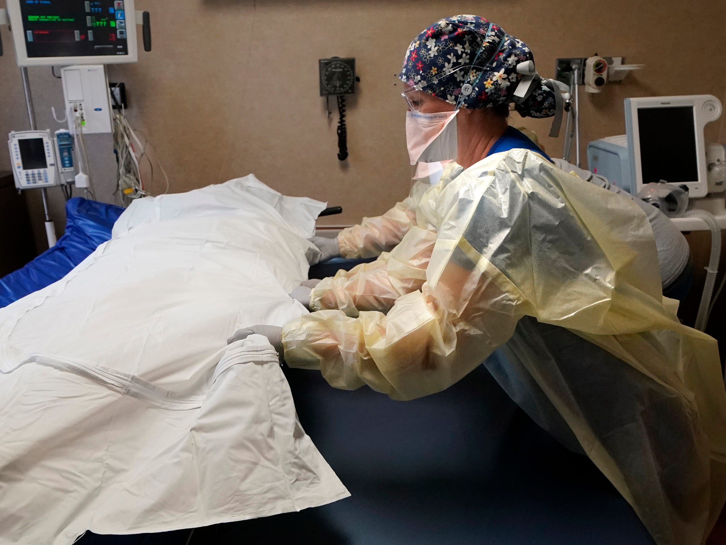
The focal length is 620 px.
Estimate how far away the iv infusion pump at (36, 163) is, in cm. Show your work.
Opposite edges: (29, 130), (37, 188)
True span ~ 22.0 cm
Apparent span = sqrt((37 - 29)**2 + (188 - 130)**2) = 59 px
Distance from the camera = focal length * true span / apparent span = 620 * 22.0 / 59 = 231.2 cm
